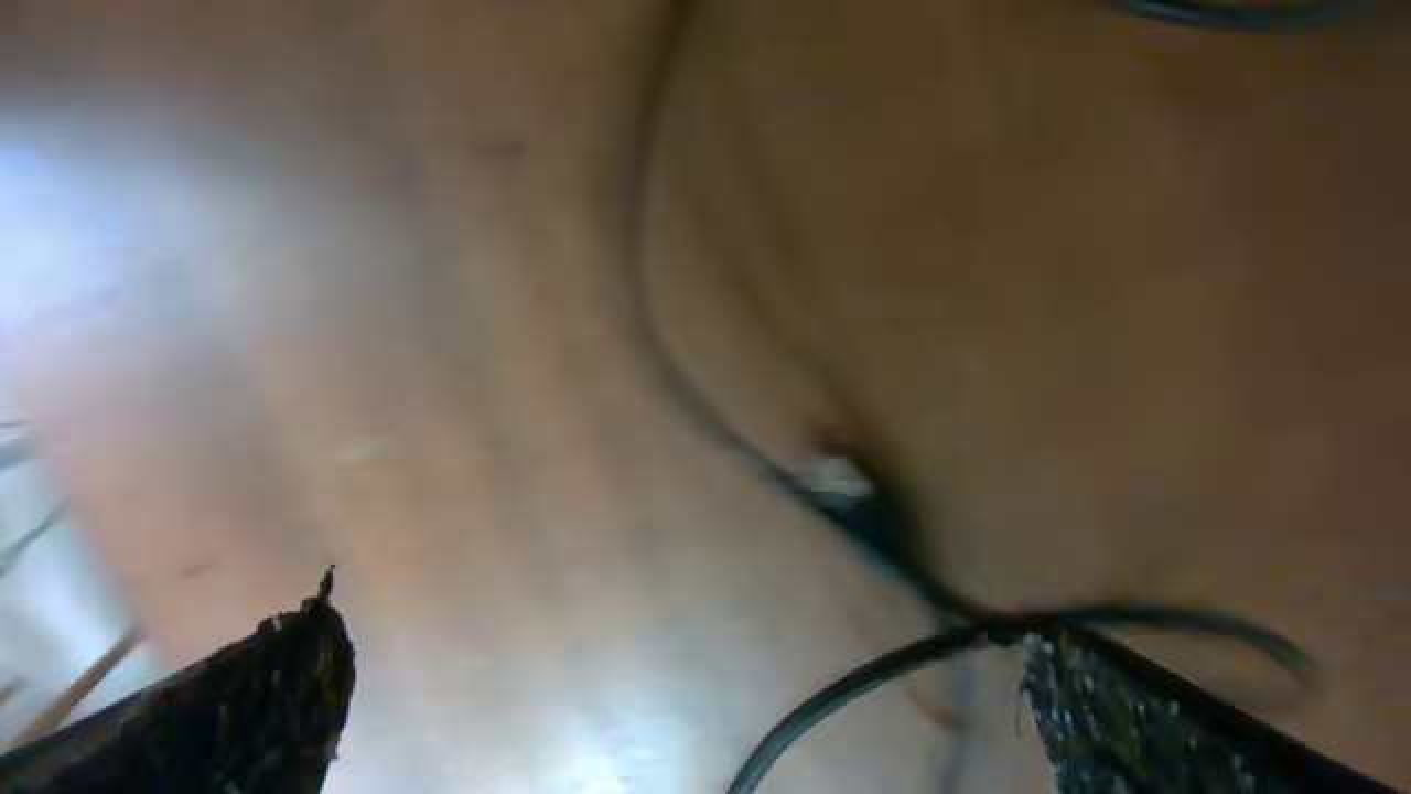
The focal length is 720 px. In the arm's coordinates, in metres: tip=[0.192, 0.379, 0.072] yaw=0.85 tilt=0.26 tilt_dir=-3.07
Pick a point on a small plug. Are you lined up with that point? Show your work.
Small plug: at (849, 486)
Where the gripper would land: (768, 448)
Error right in the image ≈ 0.019 m
Error up in the image ≈ -0.008 m
Image right, in the arm's axes = (cos(yaw), sin(yaw)) = (cos(0.85), sin(0.85)) = (0.660, 0.751)
Image up, in the arm's axes = (-sin(yaw), cos(yaw)) = (-0.751, 0.660)
Move = error right × image right + error up × image up = 0.019 × (0.660, 0.751) + (-0.008) × (-0.751, 0.660) = (0.019, 0.009) m
Target = tip + move = (0.192, 0.379) + (0.019, 0.009) = (0.211, 0.388) m
Distance to move = √(0.019² + 0.009²) = 0.021 m
Lined up (within 0.02 m)? 0.021 ≥ 0.02, so no
